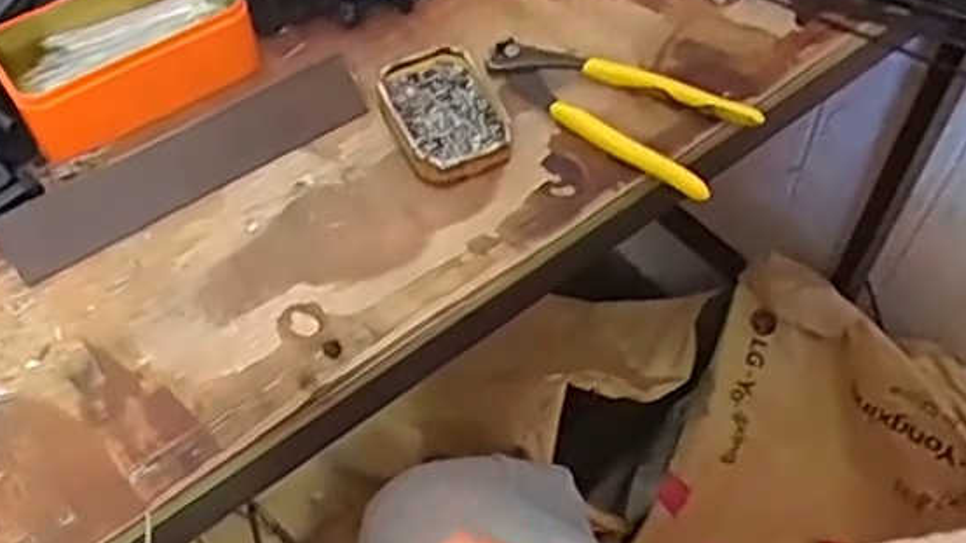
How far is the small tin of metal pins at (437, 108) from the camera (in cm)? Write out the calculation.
Edge pixels: (415, 54), (475, 175)
Physical size across the view ≈ 7.9 cm
Size in the image = √((475 - 415)² + (175 - 54)²) = 135 px
Focal length ≈ 980 px
Distance from the camera = focal length · physical size / size in the image = 980 · 7.9 / 135 = 57.3 cm
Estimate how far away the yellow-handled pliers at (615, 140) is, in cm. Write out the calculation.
Edge pixels: (486, 64), (707, 185)
Physical size across the view ≈ 14.8 cm
Size in the image = √((707 - 486)² + (185 - 64)²) = 252 px
Distance from the camera = focal length · physical size / size in the image = 980 · 14.8 / 252 = 57.6 cm
